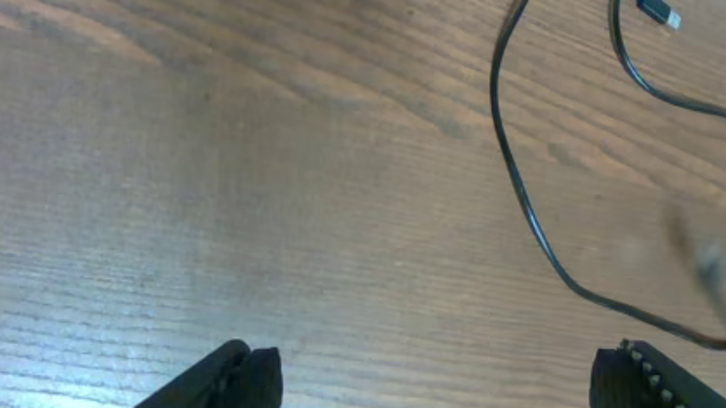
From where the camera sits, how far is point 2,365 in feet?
0.934

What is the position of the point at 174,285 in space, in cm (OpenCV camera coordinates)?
(-9.4, 4.1, 30.5)

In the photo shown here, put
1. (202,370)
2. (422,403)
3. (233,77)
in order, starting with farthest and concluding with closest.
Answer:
(422,403) > (233,77) > (202,370)

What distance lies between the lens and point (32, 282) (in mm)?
288

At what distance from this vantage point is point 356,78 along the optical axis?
0.334 metres

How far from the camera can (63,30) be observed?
0.961 ft

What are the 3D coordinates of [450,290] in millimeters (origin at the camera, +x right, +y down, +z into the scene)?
(55, 53, 348)

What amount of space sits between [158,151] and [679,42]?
1.249 feet

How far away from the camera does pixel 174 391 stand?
3.10 inches

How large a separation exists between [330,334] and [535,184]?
0.163 meters

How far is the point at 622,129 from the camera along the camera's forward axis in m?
0.389

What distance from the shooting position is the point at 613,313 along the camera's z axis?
38.3cm

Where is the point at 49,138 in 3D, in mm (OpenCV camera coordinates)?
(-149, -32, 291)

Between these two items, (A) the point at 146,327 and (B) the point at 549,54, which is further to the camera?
(B) the point at 549,54

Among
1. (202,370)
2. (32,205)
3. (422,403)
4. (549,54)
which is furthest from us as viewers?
(549,54)

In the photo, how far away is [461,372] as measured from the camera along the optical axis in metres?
0.349

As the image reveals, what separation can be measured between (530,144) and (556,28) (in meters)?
0.087

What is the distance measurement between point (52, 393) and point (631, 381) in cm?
28.3

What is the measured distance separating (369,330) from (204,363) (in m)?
0.253

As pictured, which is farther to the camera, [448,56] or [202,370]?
[448,56]

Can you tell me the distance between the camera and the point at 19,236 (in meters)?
0.287

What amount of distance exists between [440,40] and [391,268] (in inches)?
5.71

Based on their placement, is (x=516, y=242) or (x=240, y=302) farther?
(x=516, y=242)
